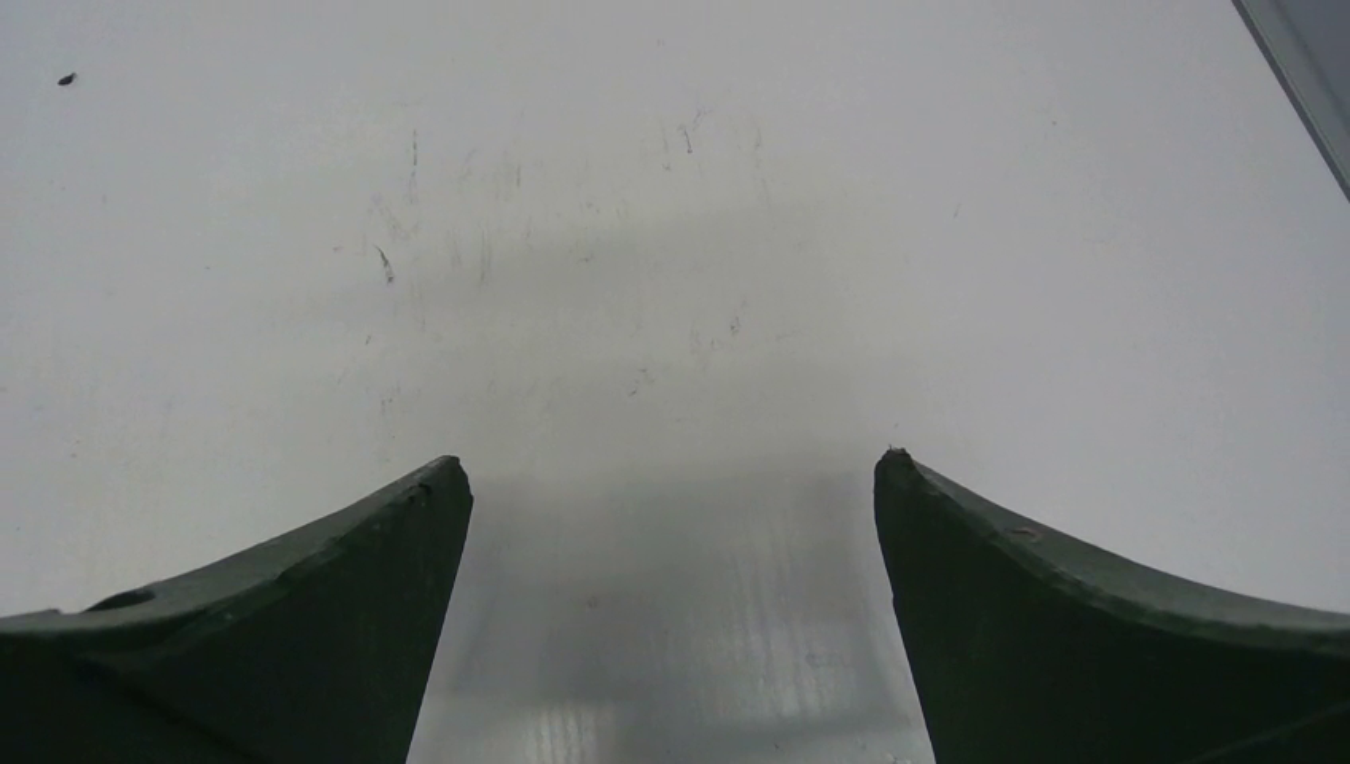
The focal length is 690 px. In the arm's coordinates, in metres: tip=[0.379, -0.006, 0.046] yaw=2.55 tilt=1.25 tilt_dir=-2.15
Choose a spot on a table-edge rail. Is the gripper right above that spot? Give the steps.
Table-edge rail: at (1298, 64)
Where the gripper would land: (675, 495)
Offset right in the picture ≈ 0.192 m
Offset up in the picture ≈ 0.132 m
Picture right, in the arm's axes = (cos(yaw), sin(yaw)) = (cos(2.55), sin(2.55)) = (-0.830, 0.558)
Picture up, in the arm's axes = (-sin(yaw), cos(yaw)) = (-0.558, -0.830)
Move = offset right × picture right + offset up × picture up = 0.192 × (-0.830, 0.558) + 0.132 × (-0.558, -0.830) = (-0.233, -0.002) m
Goal = tip + move = (0.379, -0.006) + (-0.233, -0.002) = (0.146, -0.008) m
Distance to move = √((-0.233)² + (-0.002)²) = 0.233 m
Lined up (within 0.02 m)? 0.233 ≥ 0.02, so no
